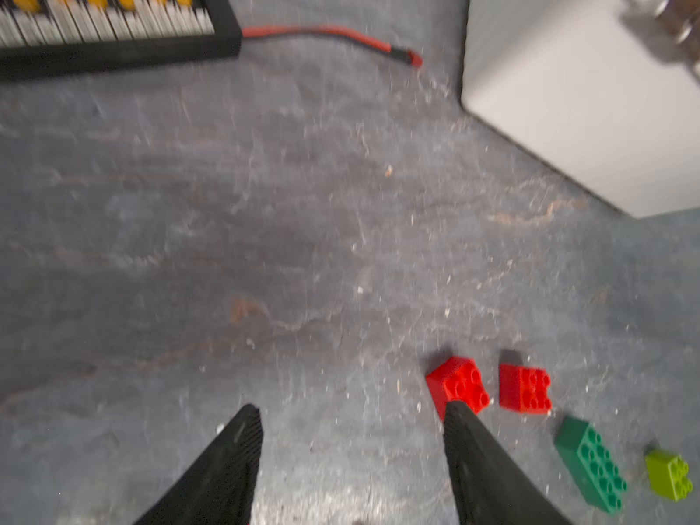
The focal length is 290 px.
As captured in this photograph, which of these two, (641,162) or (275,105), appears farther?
(641,162)

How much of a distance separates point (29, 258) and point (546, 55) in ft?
1.052

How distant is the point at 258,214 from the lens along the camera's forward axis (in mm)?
177

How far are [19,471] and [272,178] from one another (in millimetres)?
168

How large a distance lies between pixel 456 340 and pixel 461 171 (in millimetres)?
137

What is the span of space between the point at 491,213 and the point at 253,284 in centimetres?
21.9

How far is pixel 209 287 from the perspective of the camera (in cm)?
16.0

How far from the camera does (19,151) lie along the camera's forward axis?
0.134 metres

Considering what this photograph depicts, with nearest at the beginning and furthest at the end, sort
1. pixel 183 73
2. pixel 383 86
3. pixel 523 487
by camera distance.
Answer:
pixel 523 487 → pixel 183 73 → pixel 383 86

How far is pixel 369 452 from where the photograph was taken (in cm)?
18.5

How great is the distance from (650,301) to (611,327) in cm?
11.1

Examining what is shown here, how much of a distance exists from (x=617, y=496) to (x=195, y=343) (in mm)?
354

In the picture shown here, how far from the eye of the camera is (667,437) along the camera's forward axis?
343mm

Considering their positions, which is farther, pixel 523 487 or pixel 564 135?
pixel 564 135

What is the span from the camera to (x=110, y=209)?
14.6 cm

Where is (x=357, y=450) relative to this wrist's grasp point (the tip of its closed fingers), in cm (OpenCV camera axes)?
(0.5, 5.9, 8.5)

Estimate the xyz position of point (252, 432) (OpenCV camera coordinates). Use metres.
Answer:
(-0.035, 0.057, 0.107)

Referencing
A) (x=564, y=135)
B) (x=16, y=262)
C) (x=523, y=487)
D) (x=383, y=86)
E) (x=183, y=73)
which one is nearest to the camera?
(x=523, y=487)

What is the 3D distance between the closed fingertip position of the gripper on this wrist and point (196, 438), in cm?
9.8

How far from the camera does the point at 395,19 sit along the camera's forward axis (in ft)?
0.836

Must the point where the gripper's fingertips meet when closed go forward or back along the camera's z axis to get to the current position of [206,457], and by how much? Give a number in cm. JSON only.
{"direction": "back", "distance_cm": 2.4}

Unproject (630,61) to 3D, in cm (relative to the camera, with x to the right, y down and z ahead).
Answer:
(18.9, -12.7, 19.4)

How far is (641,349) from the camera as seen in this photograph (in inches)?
13.73

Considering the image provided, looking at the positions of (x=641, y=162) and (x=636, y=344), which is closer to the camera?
(x=641, y=162)

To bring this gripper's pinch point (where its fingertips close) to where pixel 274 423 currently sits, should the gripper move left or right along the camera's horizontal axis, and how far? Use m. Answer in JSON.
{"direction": "left", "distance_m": 0.042}

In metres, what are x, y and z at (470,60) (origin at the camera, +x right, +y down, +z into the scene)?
(0.111, -0.174, 0.265)

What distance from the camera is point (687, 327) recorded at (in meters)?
0.414
